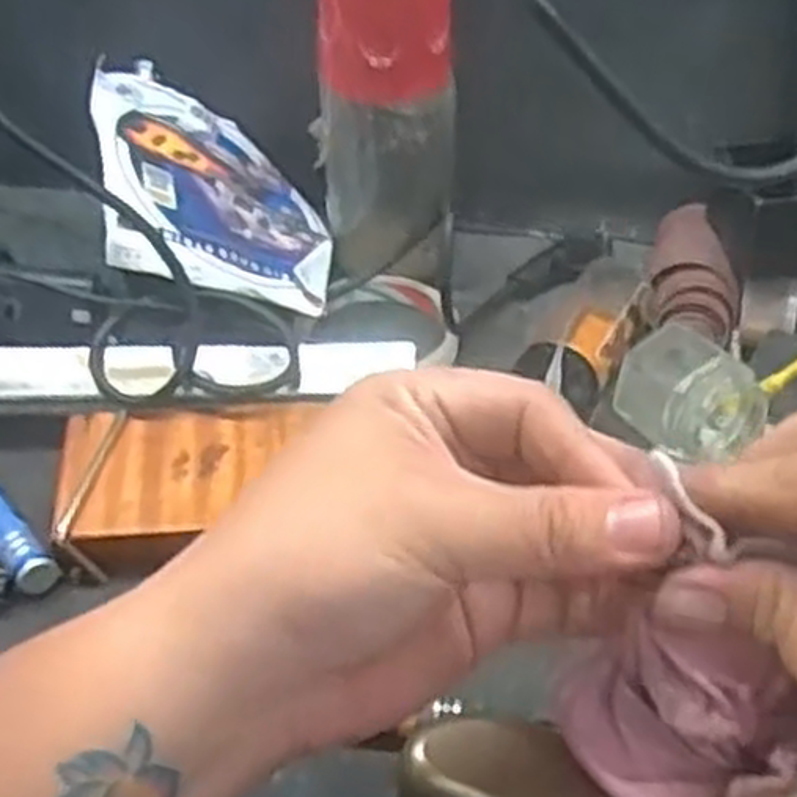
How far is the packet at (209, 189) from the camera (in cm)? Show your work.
Edge pixels: (100, 66), (317, 317)
Physical size ≈ 17.0 cm
Apparent size = √((317 - 100)² + (317 - 66)²) = 332 px
Focal length ≈ 1150 px
Depth = focal length × physical size / apparent size = 1150 × 17.0 / 332 = 58.9 cm
